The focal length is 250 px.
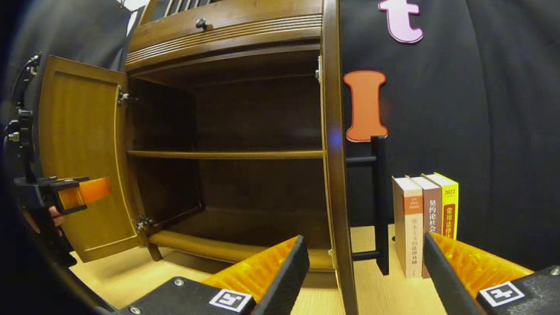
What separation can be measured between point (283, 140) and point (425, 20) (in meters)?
0.865

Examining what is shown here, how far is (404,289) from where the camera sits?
18.21 inches

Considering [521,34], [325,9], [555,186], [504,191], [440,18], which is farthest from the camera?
[440,18]

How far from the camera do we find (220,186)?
3.078ft

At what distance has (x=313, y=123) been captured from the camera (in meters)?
0.794

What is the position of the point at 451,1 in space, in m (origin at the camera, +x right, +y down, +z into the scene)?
(0.751, -0.835, 0.720)

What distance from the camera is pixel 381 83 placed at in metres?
0.884

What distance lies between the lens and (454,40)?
0.748 m

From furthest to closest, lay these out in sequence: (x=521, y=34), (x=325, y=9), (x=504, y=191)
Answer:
(x=504, y=191) → (x=521, y=34) → (x=325, y=9)

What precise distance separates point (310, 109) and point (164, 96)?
1.667 ft

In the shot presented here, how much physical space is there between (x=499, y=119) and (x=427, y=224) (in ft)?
2.303

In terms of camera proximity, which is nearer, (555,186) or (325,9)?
(325,9)

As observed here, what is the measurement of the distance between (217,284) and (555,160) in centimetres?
95.0

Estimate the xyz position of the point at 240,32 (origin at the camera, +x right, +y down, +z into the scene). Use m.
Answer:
(-0.105, -0.291, 0.465)

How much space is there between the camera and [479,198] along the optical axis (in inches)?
30.64

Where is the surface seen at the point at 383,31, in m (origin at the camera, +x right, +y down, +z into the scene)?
(0.412, -0.610, 0.852)

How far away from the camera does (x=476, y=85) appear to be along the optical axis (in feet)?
2.423

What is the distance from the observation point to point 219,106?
0.894m

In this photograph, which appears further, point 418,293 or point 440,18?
point 440,18

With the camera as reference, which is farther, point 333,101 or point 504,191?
point 504,191

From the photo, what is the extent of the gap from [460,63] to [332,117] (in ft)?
3.356

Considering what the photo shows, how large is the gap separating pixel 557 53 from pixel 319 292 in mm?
1091

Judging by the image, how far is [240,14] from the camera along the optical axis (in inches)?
18.18
